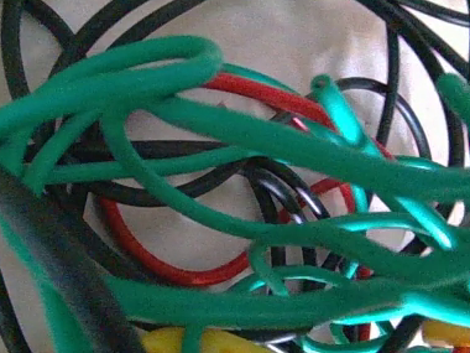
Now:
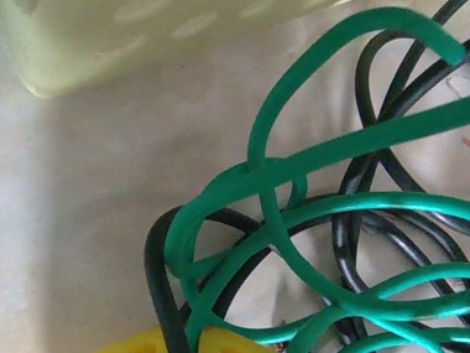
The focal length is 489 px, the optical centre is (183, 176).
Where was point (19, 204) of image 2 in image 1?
out of view
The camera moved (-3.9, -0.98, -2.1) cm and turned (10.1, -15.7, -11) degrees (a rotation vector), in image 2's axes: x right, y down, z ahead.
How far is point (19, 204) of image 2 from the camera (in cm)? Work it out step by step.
In image 1: out of view, so can't triangulate
Estimated depth: about 9.2 cm
